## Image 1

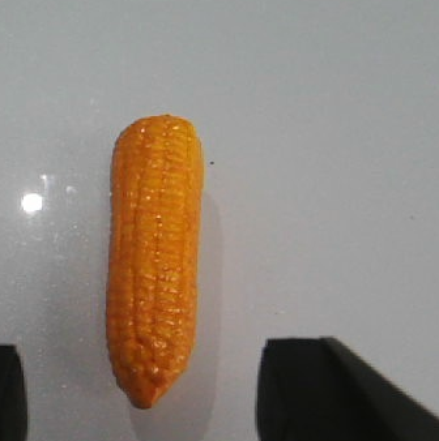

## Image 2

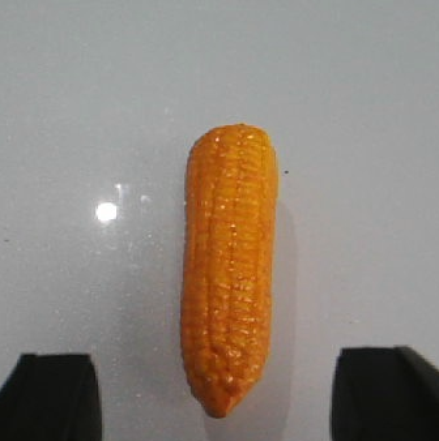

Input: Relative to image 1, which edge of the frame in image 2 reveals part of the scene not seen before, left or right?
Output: left
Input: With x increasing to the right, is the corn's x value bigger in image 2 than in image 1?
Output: yes
